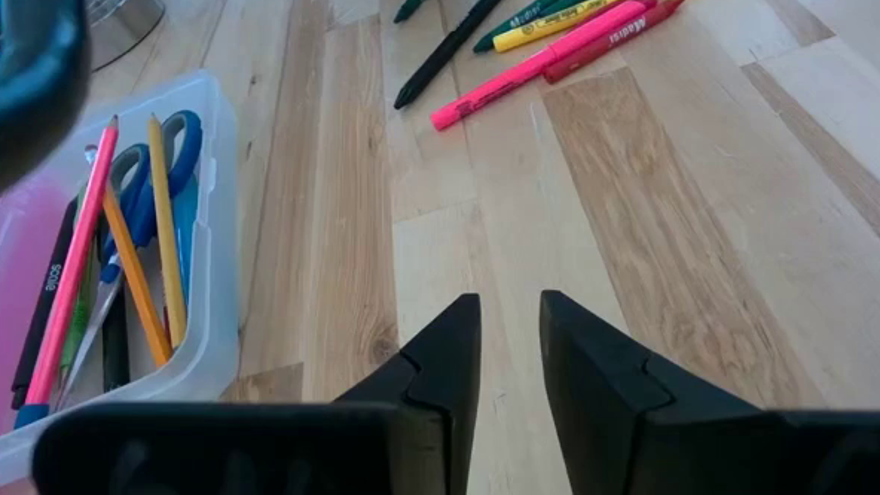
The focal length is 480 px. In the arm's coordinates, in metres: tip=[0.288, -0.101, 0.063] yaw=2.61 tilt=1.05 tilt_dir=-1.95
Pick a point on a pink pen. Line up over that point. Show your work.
Pink pen: at (72, 281)
Spot straight below the gripper: (553, 416)
Offset right in the image ≈ -0.229 m
Offset up in the image ≈ 0.076 m
Image right, in the arm's axes = (cos(yaw), sin(yaw)) = (cos(2.61), sin(2.61)) = (-0.862, 0.507)
Image up, in the arm's axes = (-sin(yaw), cos(yaw)) = (-0.507, -0.862)
Move = offset right · image right + offset up · image up = -0.229 · (-0.862, 0.507) + 0.076 · (-0.507, -0.862) = (0.159, -0.182) m
New position = tip + move = (0.288, -0.101) + (0.159, -0.182) = (0.447, -0.283) m
Length of the move = √(0.159² + (-0.182)²) = 0.242 m
Lined up before moving (within 0.02 m)? 0.242 ≥ 0.02, so no
